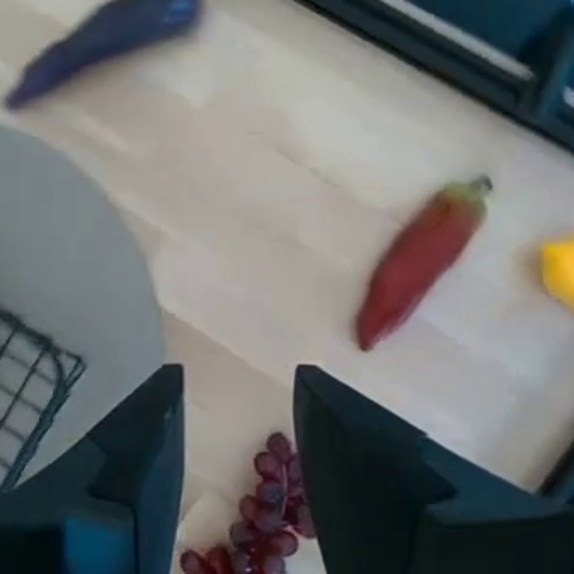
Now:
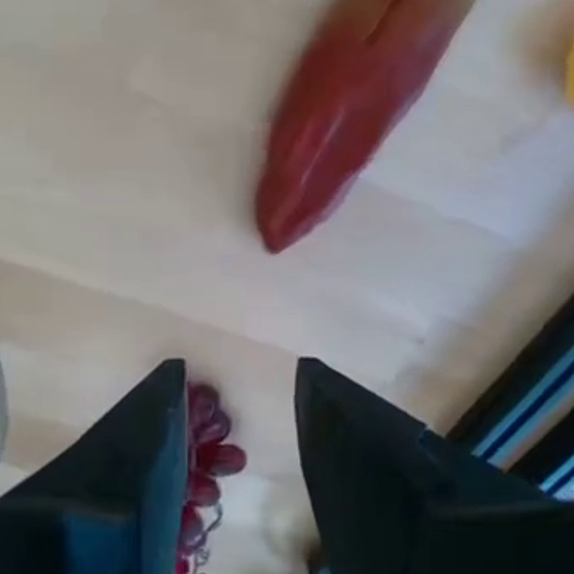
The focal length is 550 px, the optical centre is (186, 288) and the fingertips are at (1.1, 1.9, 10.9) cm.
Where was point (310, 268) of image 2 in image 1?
[390, 369]
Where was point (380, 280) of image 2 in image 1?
[434, 388]
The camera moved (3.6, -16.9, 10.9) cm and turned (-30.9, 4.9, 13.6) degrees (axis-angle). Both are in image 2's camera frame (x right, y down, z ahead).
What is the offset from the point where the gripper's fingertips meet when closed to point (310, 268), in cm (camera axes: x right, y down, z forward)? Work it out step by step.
In image 1: (390, 369)
Lens distortion: small
Corrected for the turn = (390, 369) rotated by (30.9, -4.9, -13.6) degrees = (330, 14)
Shift in y = 14 - 268 = -254 px
Pixels from centre = 14 - 288 = -274 px
Depth = (focal length * move down - pixels from centre * move ahead) / shift = (550 * (-16.9) - (-274) * 10.9) / (-254) = (-9295 - (-2986.6)) / (-254) = -6308.4 / (-254) = 24.8 cm
Right of the camera = (x - centre x) * depth / focal length = (310 - 186) * 24.8 / 550 = 5.6 cm
Down from the camera = (y - centre y) * depth / focal length = (268 - 288) * 24.8 / 550 = -0.9 cm
From the fingertips = (right, down, depth) - fingertips = (5.6, -0.9, 24.8) - (1.1, 1.9, 10.9) = (4.5, -2.8, 13.9) cm
If I closed now, would that point be between the fingertips? no
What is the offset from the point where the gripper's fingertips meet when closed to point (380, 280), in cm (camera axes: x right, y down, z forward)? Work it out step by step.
In image 1: (434, 388)
Lens distortion: small
Corrected for the turn = (434, 388) rotated by (30.9, -4.9, -13.6) degrees = (376, 25)
Shift in y = 25 - 280 = -255 px
Pixels from centre = 25 - 288 = -263 px
Depth = (focal length * move down - pixels from centre * move ahead) / shift = (550 * (-16.9) - (-263) * 10.9) / (-255) = (-9295 - (-2866.7)) / (-255) = -6428.3 / (-255) = 25.2 cm
Right of the camera = (x - centre x) * depth / focal length = (380 - 186) * 25.2 / 550 = 8.9 cm
Down from the camera = (y - centre y) * depth / focal length = (280 - 288) * 25.2 / 550 = -0.4 cm
From the fingertips = (right, down, depth) - fingertips = (8.9, -0.4, 25.2) - (1.1, 1.9, 10.9) = (7.8, -2.3, 14.3) cm
If I closed now, would that point be between the fingertips? no
